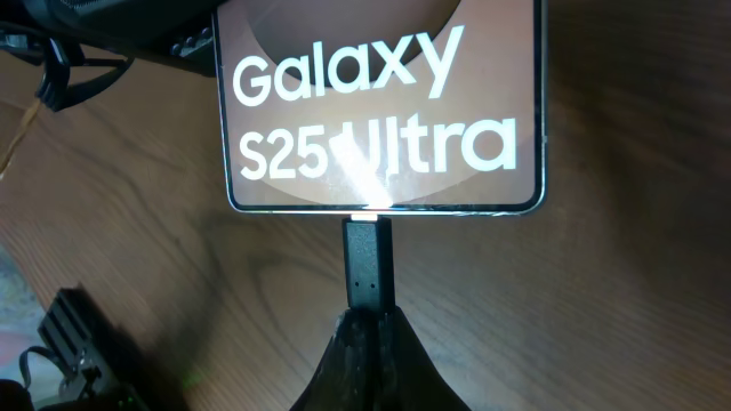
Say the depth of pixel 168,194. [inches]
17.6 in
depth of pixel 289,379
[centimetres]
31.8 cm
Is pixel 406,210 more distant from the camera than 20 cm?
no
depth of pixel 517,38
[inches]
2.7 in
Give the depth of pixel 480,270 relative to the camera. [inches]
10.7 in
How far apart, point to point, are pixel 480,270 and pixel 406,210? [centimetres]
21.2 cm
